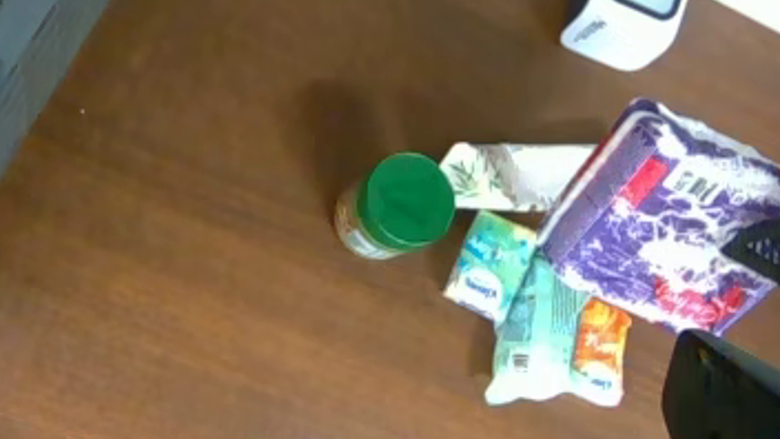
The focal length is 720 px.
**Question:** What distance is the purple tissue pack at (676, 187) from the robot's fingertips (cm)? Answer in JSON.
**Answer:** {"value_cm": 41.8}

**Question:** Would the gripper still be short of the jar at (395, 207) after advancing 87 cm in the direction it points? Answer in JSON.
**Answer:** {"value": false}

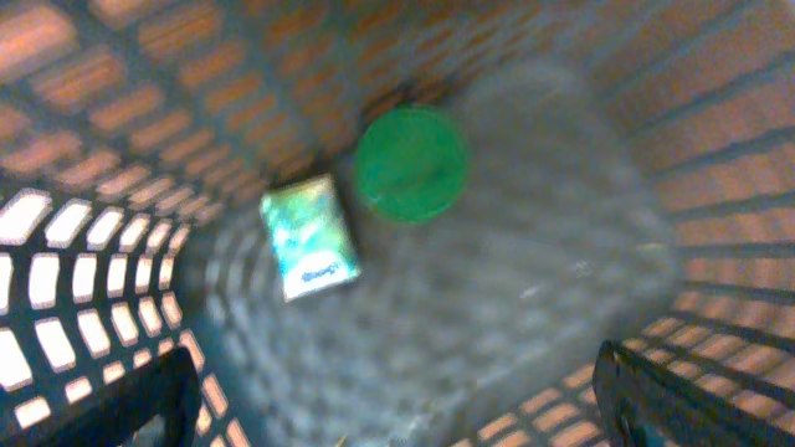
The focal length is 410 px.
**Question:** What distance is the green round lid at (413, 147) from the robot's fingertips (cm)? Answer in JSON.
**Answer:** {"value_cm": 16.7}

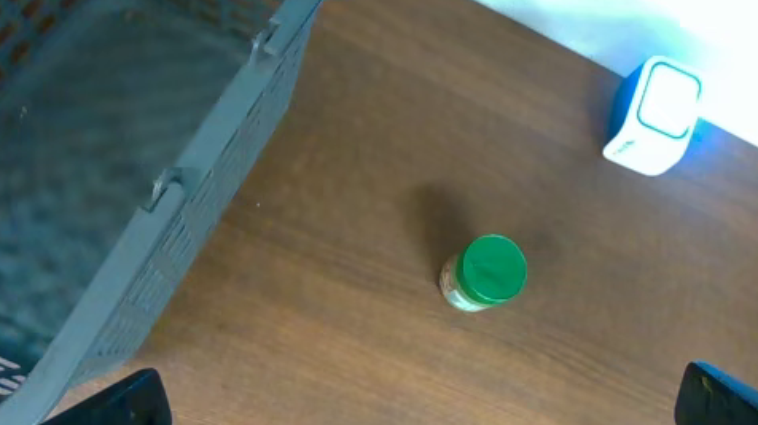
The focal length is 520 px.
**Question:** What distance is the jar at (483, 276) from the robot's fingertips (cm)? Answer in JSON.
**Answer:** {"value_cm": 40.0}

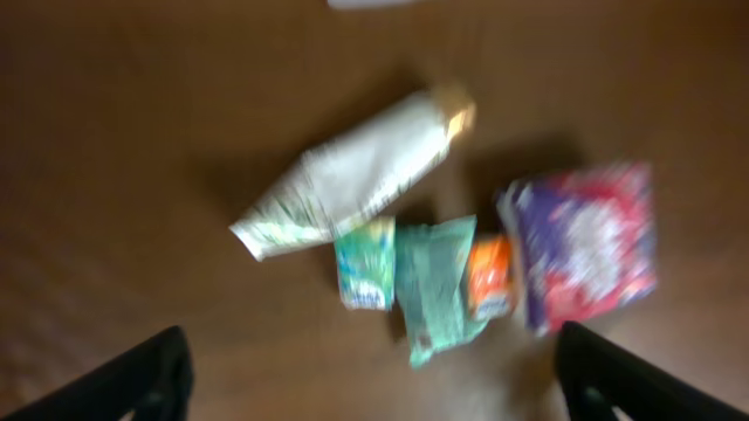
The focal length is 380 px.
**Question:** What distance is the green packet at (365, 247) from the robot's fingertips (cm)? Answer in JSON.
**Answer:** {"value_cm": 21.8}

